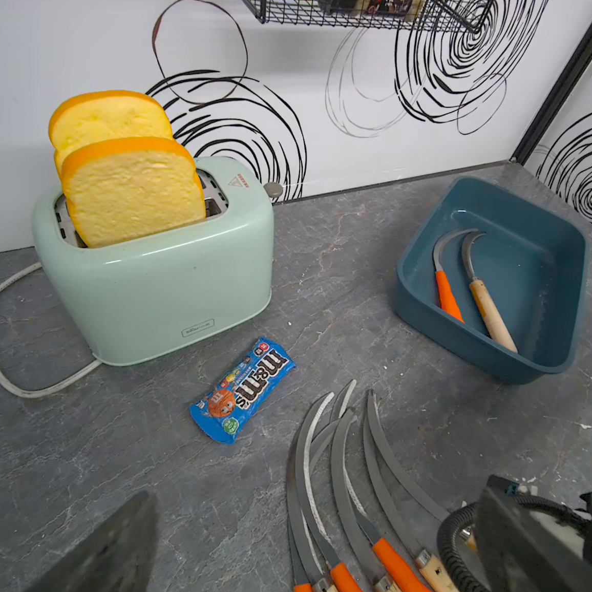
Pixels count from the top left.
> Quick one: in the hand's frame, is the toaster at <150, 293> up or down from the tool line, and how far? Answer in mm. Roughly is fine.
down: 50 mm
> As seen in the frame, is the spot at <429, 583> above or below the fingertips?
below
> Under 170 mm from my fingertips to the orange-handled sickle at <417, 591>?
no
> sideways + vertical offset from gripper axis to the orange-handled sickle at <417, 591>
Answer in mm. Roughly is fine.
right: 92 mm; down: 272 mm
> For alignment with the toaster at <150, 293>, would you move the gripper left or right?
left
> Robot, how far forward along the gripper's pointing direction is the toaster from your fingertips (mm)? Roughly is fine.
239 mm
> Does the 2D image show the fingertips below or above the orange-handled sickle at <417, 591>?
above
